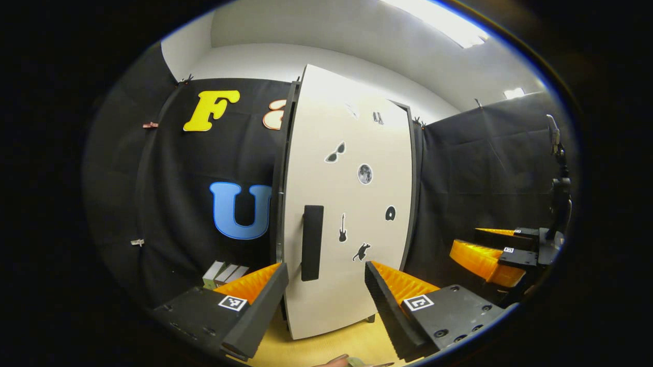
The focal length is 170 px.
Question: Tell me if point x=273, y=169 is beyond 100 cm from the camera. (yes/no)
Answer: no

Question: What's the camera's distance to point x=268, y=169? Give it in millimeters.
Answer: 813 mm or so.

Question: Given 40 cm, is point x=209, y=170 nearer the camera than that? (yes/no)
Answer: no

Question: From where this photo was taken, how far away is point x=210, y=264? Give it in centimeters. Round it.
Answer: The camera is 62 cm from point x=210, y=264.

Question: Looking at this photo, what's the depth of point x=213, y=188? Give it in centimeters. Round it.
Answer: Estimated at 68 cm.

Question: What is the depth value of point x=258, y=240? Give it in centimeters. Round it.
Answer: Approximately 76 cm.

